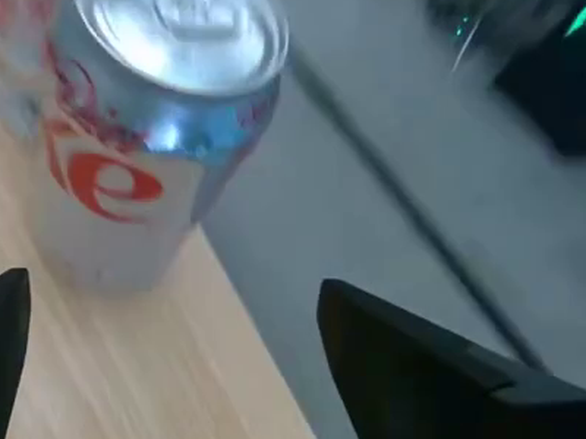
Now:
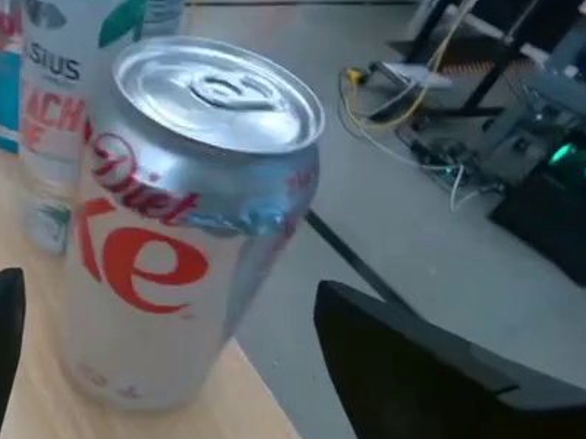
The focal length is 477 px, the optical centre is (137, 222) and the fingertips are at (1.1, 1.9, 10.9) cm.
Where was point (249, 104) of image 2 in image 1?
[211, 32]
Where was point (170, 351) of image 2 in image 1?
[130, 249]
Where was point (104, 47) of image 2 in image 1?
out of view
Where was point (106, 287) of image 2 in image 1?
[71, 195]
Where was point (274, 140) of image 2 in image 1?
[234, 73]
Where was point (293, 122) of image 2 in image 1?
[258, 47]
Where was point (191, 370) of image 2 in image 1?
[150, 263]
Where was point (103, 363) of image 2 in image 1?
[71, 253]
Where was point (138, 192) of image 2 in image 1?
[97, 122]
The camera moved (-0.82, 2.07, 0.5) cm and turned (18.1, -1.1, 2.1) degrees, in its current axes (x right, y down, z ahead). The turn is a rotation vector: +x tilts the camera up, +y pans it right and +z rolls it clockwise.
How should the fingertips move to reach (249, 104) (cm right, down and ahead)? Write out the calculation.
In image 1: (211, 32)
Lens distortion: small
Corrected for the turn = (211, 32) rotated by (-18.1, 1.1, -2.1) degrees = (211, 189)
Parallax in y = 189 - 104 = 85 px
Pixels from centre = 189 - 222 = -33 px
Depth = (focal length * move down - pixels from centre * move ahead) / parallax = (477 * 2.07 - (-33) * 0.5) / 85 = (987.39 - (-16.5)) / 85 = 1003.89 / 85 = 11.8 cm
Right of the camera = (x - centre x) * depth / focal length = (249 - 137) * 11.8 / 477 = 2.8 cm
Down from the camera = (y - centre y) * depth / focal length = (104 - 222) * 11.8 / 477 = -2.9 cm
From the fingertips = (right, down, depth) - fingertips = (2.8, -2.9, 11.8) - (1.1, 1.9, 10.9) = (1.7, -4.8, 0.9) cm
If I closed now, would that point be between the fingertips? no
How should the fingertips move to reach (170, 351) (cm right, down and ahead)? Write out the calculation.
In image 1: (130, 249)
Lens distortion: small
Corrected for the turn = (130, 249) rotated by (-18.1, 1.1, -2.1) degrees = (143, 408)
Parallax in y = 408 - 351 = 57 px
Pixels from centre = 408 - 222 = 186 px
Depth = (focal length * move down - pixels from centre * move ahead) / parallax = (477 * 2.07 - 186 * 0.5) / 57 = (987.39 - 93) / 57 = 894.39 / 57 = 15.7 cm
Right of the camera = (x - centre x) * depth / focal length = (170 - 137) * 15.7 / 477 = 1.1 cm
Down from the camera = (y - centre y) * depth / focal length = (351 - 222) * 15.7 / 477 = 4.2 cm
From the fingertips = (right, down, depth) - fingertips = (1.1, 4.2, 15.7) - (1.1, 1.9, 10.9) = (0.0, 2.3, 4.8) cm
If I closed now, would that point be between the fingertips? no
